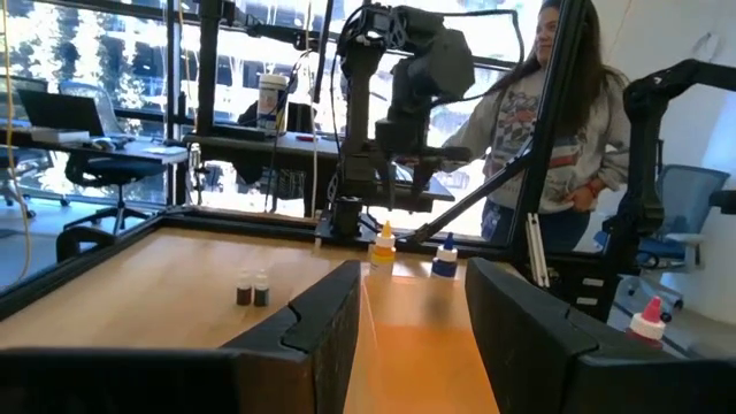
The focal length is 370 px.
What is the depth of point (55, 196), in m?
3.26
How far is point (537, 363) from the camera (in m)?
0.07
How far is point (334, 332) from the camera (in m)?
0.07
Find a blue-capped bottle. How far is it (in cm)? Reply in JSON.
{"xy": [445, 259], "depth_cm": 52.2}
